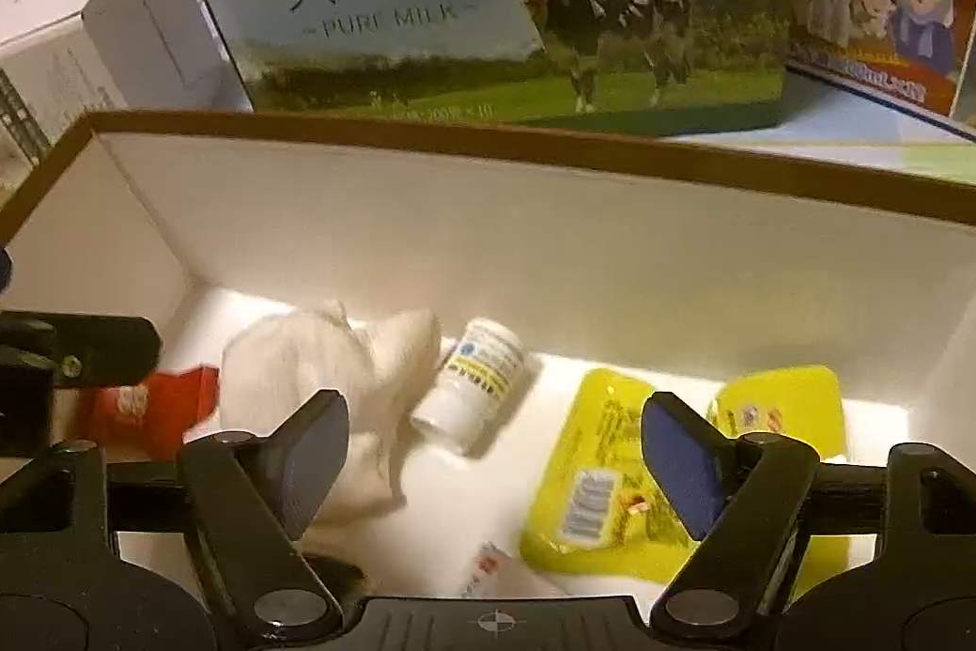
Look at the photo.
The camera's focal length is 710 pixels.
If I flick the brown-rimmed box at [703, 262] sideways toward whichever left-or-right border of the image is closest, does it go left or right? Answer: right
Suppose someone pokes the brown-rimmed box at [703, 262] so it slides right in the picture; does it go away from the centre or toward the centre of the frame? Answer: away from the centre
